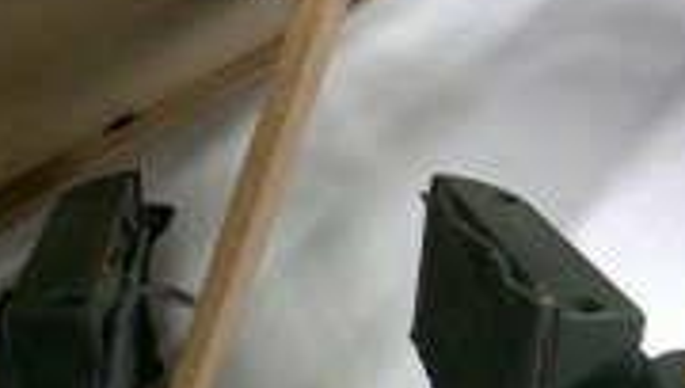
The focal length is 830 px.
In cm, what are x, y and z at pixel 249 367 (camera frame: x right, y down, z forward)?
(-1.5, 2.8, 13.0)

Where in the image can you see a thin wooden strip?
(241, 256)

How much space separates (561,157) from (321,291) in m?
0.065

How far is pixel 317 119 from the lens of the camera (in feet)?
0.539

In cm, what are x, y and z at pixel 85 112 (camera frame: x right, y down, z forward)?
(-3.3, -1.1, 10.3)

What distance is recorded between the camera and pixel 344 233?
15.1 cm

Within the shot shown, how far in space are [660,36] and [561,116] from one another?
0.046 metres

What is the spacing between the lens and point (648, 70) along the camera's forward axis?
0.207 meters

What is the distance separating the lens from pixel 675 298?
6.60 inches

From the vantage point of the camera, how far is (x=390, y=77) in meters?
0.178

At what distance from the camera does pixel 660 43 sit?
21.4 centimetres

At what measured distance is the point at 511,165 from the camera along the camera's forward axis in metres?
0.175

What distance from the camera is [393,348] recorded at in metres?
0.141

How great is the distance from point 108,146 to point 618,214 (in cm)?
10.2
